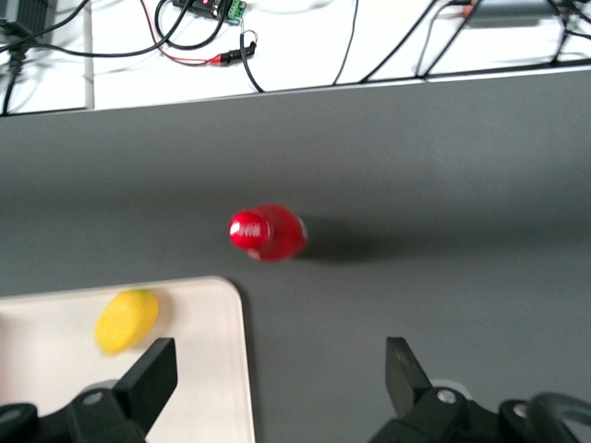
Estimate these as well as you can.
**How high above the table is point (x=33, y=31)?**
2.8 centimetres

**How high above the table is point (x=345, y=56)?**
0.0 centimetres

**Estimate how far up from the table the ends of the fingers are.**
25.8 centimetres

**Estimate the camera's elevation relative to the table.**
41.5 centimetres

